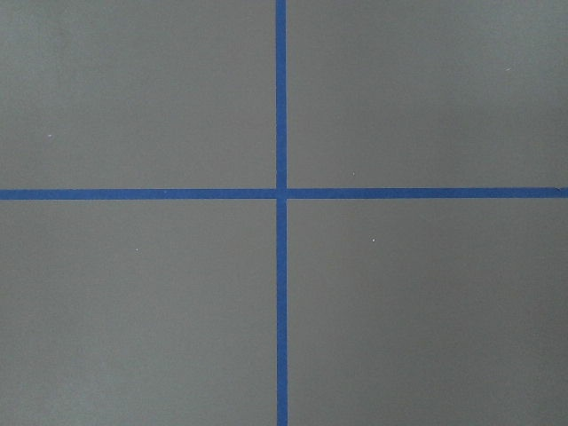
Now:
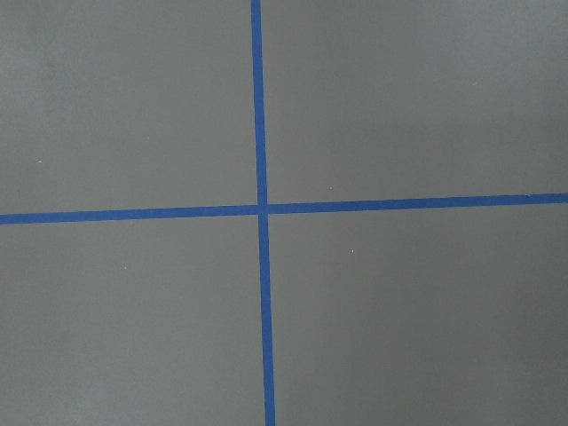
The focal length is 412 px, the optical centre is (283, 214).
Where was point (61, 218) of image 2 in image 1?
[71, 196]
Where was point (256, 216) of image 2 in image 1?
[274, 201]
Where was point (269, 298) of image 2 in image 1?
[285, 286]
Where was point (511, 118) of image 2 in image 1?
[544, 107]
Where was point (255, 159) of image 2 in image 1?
[275, 140]
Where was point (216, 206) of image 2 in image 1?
[232, 188]
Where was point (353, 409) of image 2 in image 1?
[368, 402]
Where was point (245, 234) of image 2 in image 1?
[262, 219]
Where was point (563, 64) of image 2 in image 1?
out of view
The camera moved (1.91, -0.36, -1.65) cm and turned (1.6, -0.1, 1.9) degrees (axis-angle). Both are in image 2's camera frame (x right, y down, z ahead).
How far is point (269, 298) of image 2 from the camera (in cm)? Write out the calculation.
Match in image 1: (285, 286)
Lens distortion: small
With the camera's turn undone = (285, 286) rotated by (-1.6, 0.1, -1.9) degrees = (288, 298)
Disparity in x = 288 - 269 = 19 px
Pixels from centre = 288 - 283 = 5 px
Depth = (focal length × move right - pixels from centre × move ahead) / disparity = (412 × 1.91 - 5 × (-1.65)) / 19 = (786.92 - (-8.25)) / 19 = 795.17 / 19 = 41.9 cm
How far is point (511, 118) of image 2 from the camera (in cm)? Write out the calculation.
Match in image 1: (544, 107)
Lens distortion: small
With the camera's turn undone = (544, 107) rotated by (-1.6, 0.1, -1.9) degrees = (540, 111)
Disparity in x = 540 - 511 = 29 px
Pixels from centre = 540 - 283 = 257 px
Depth = (focal length × move right - pixels from centre × move ahead) / disparity = (412 × 1.91 - 257 × (-1.65)) / 29 = (786.92 - (-424.05)) / 29 = 1210.97 / 29 = 41.8 cm
